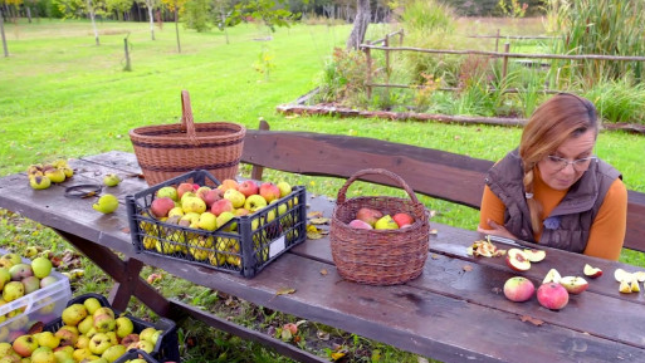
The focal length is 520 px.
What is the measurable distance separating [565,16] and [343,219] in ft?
28.1

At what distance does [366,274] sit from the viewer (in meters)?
1.82

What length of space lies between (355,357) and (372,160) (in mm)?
1284

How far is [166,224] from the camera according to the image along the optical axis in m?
2.00

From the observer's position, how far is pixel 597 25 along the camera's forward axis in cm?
822

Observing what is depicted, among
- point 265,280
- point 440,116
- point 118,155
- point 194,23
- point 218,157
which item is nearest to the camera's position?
point 265,280

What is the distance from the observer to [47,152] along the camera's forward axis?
746 centimetres

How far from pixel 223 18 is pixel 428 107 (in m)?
5.62

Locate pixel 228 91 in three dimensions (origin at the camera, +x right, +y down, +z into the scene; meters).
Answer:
(-2.13, -2.07, 12.36)

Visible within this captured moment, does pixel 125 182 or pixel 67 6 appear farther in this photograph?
pixel 67 6

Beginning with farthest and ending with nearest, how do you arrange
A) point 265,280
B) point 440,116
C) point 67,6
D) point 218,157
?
point 67,6 > point 440,116 > point 218,157 > point 265,280

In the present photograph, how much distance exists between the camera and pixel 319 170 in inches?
145

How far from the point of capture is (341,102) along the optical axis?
31.9 feet

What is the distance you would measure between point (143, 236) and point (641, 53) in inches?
342

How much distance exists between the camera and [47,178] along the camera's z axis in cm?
303

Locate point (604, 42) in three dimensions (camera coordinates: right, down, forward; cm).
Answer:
(464, -230, 822)

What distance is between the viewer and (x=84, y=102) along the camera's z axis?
11.4 metres

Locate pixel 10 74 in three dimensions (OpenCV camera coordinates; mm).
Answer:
(-8552, -2918, 15538)

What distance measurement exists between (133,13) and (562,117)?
167 feet

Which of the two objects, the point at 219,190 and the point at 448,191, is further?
the point at 448,191

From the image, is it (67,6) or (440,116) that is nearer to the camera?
(440,116)

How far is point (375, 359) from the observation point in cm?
318

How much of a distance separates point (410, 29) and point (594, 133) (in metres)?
10.6
